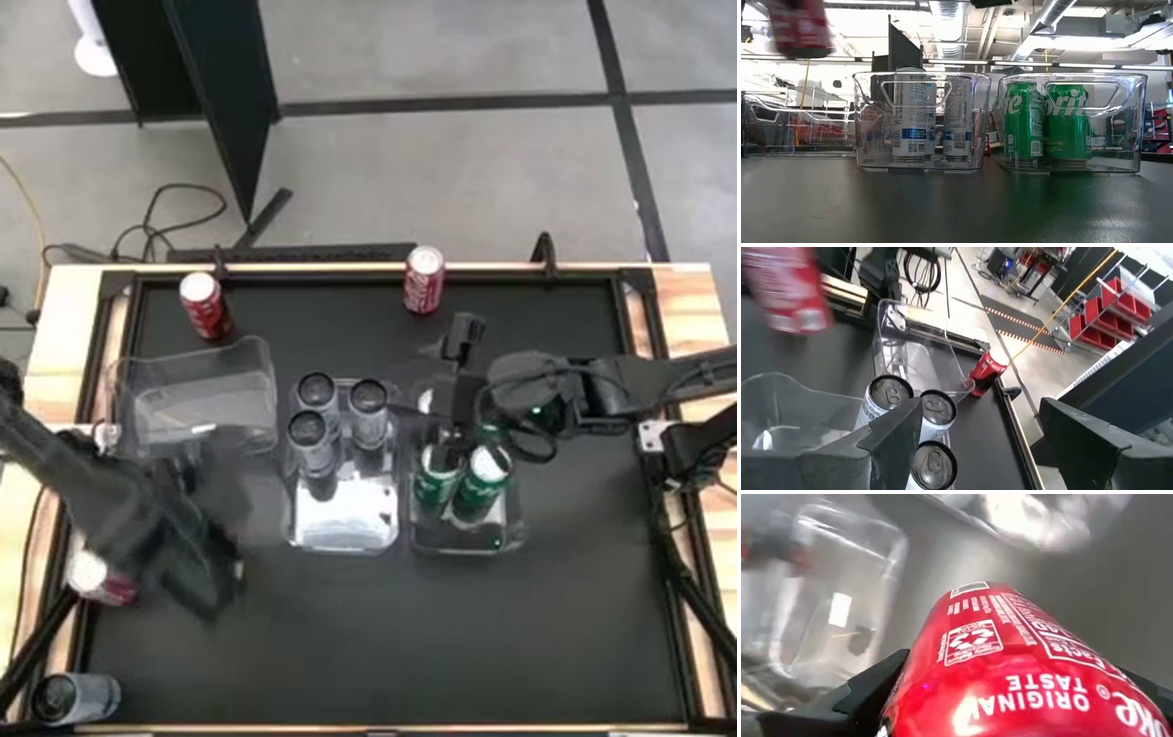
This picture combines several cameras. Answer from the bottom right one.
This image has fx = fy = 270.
[request] How far away from the viewer does the red soda can near (x=1012, y=648) sit?
[a] 0.061 meters
[b] 0.135 meters
[reply] [a]
[request] Of the spot at pixel (x=1135, y=494) and the spot at pixel (x=779, y=517), which has the smaller depth?
[a] the spot at pixel (x=1135, y=494)
[b] the spot at pixel (x=779, y=517)
[reply] [a]
[request] What is the depth value of the spot at pixel (x=754, y=626)?
[a] 0.385 meters
[b] 0.254 meters
[reply] [a]
[request] Estimate the camera's range to the spot at pixel (x=865, y=590).
[a] 0.684 meters
[b] 0.341 meters
[reply] [b]
[request] What's the depth to the spot at pixel (x=773, y=657)?
[a] 0.199 meters
[b] 0.380 meters
[c] 0.725 meters
[d] 1.384 meters
[reply] [b]
[request] Where along the depth axis is the spot at pixel (x=974, y=550), counting from the camera?
[a] 0.487 meters
[b] 0.306 meters
[reply] [b]
